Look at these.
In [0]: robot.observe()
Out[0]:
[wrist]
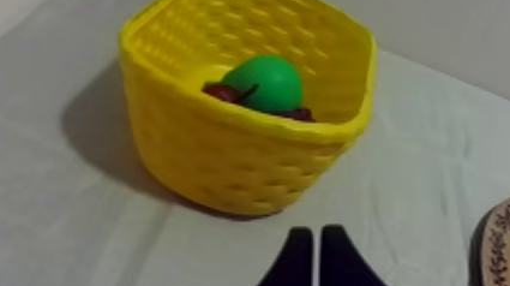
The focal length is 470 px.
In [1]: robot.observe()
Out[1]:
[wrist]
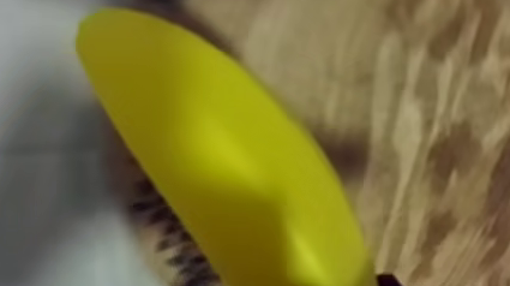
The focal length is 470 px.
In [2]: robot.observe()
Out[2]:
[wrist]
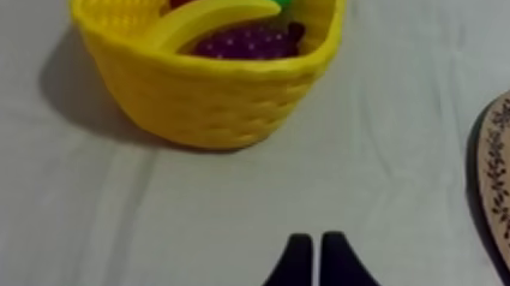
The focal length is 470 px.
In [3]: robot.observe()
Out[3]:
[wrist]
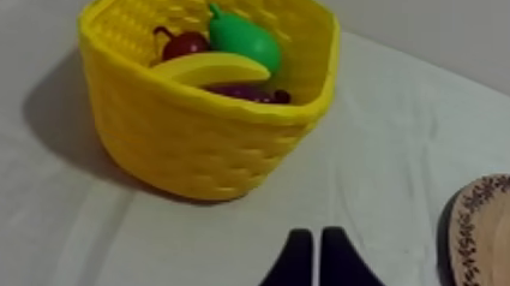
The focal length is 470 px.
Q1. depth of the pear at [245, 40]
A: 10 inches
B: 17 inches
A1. B

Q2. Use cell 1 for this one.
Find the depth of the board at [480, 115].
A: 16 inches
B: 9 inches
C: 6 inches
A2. B

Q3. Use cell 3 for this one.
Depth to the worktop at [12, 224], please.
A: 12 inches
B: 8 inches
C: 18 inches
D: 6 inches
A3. A

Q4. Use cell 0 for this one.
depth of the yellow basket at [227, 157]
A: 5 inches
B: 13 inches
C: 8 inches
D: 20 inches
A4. B

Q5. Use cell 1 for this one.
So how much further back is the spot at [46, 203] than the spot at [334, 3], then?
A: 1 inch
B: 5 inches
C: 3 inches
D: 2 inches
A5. D

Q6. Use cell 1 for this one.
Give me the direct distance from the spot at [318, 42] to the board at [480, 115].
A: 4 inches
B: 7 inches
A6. A

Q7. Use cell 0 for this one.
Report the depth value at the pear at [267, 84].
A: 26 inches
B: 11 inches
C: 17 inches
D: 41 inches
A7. C

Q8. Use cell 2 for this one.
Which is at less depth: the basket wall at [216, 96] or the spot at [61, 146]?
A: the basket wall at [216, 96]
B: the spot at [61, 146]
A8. A

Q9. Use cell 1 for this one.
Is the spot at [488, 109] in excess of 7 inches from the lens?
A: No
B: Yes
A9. B

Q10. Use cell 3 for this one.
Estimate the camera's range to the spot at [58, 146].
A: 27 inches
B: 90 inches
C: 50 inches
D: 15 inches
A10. D

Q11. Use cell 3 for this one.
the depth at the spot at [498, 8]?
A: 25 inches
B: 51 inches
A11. A

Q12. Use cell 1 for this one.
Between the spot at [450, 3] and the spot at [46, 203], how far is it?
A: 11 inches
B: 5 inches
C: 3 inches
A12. A

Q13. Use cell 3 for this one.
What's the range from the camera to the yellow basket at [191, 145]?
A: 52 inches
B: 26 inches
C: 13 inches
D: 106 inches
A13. C

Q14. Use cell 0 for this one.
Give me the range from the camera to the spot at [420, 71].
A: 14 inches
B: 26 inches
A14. B

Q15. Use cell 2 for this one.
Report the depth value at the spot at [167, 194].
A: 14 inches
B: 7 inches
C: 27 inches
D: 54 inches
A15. A

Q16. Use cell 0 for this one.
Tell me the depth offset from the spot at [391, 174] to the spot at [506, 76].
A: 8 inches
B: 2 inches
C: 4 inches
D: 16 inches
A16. A

